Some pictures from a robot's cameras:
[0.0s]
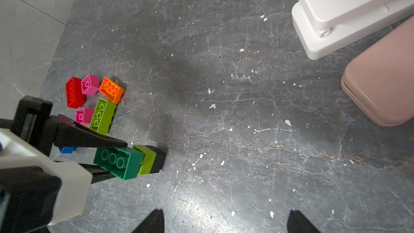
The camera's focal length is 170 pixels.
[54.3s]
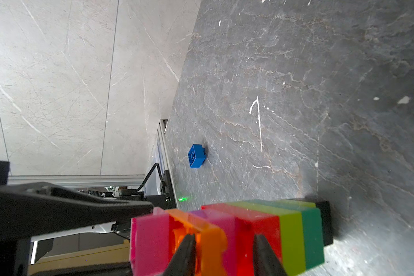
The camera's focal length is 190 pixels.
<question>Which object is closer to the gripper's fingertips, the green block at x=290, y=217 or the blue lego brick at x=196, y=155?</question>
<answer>The green block</answer>
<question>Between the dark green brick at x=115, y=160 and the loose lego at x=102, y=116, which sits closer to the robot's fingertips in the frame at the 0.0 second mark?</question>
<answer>The dark green brick</answer>
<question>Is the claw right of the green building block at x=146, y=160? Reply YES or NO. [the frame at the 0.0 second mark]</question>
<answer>YES</answer>
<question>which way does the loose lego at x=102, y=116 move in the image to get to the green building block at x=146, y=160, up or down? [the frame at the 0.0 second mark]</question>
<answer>Down</answer>
